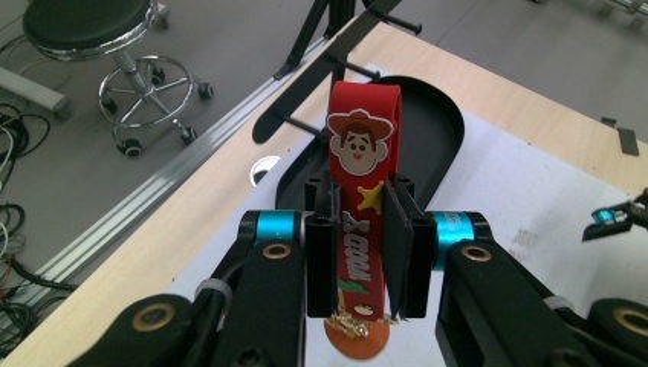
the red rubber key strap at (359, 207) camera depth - 10.8 centimetres
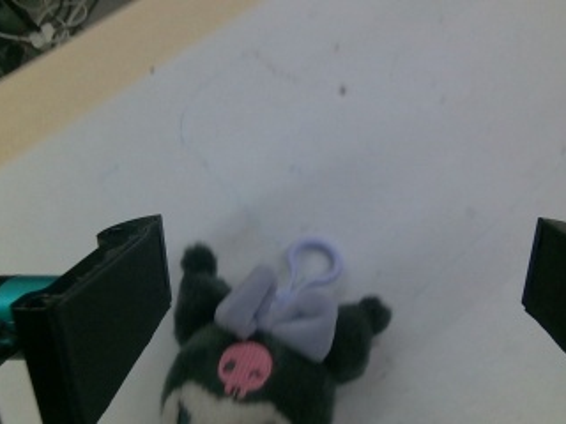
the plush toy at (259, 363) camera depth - 13.5 centimetres
